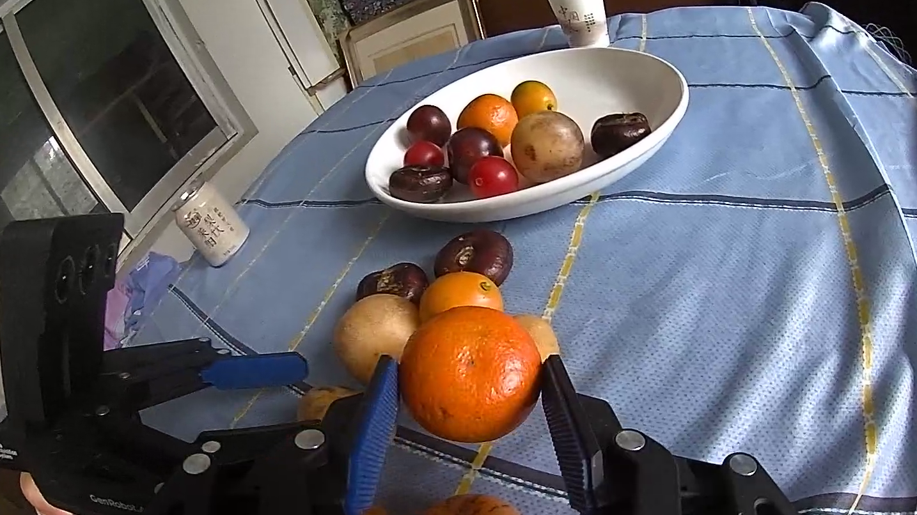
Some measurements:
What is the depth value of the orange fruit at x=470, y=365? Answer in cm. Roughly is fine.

11 centimeters

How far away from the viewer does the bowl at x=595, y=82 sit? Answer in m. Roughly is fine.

0.32 meters

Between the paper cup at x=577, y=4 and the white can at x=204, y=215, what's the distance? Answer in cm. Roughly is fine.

48 centimeters

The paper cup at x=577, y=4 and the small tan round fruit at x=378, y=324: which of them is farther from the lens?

the paper cup

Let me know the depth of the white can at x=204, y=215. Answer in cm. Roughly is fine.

35 centimeters

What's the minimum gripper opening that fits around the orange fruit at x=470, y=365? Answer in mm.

42 millimeters

